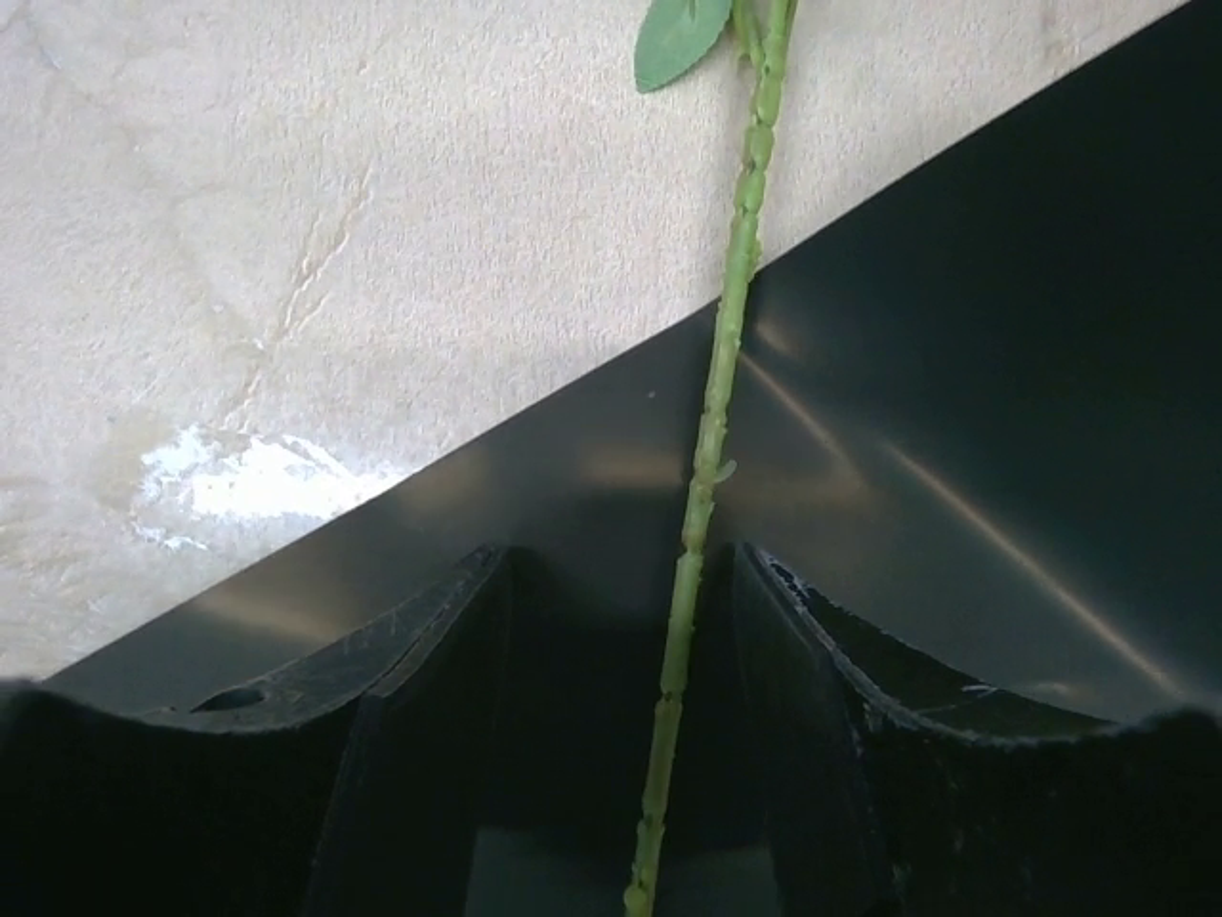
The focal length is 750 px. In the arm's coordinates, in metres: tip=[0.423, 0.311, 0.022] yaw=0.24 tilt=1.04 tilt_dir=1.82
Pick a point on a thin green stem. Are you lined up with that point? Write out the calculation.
Thin green stem: pixel (770, 75)
Going straight down, the gripper lands at: (619, 560)
Gap right in the image ≈ 0.030 m
Gap up in the image ≈ 0.094 m
Image right, in the arm's axes = (cos(yaw), sin(yaw)) = (cos(0.24), sin(0.24)) = (0.971, 0.238)
Image up, in the arm's axes = (-sin(yaw), cos(yaw)) = (-0.238, 0.971)
Move = gap right · image right + gap up · image up = 0.030 · (0.971, 0.238) + 0.094 · (-0.238, 0.971) = (0.007, 0.098) m
Goal = tip + move = (0.423, 0.311) + (0.007, 0.098) = (0.430, 0.409) m
Distance to move = √(0.007² + 0.098²) = 0.098 m
Lined up (within 0.02 m)? 0.098 ≥ 0.02, so no
